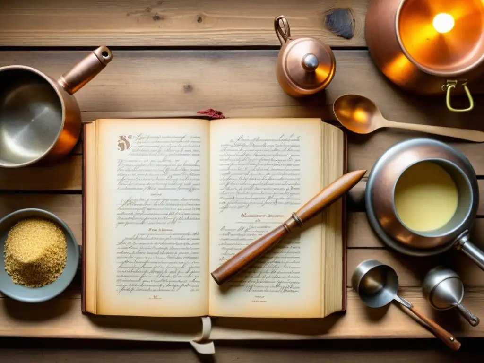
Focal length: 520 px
Comparing the small copper teapot and the metal measuring cup at pixel (386, 290), the one that measures more along its longest axis is the metal measuring cup.
Of the two objects, the yellowed book page at pixel (262, 205) and the spoon bowl at pixel (357, 113), the larger is the yellowed book page.
The metal measuring cup at pixel (386, 290) appears at a camera distance of 63.9 centimeters.
Measured across, the yellowed book page at pixel (262, 205) comes to 13.3 centimeters.
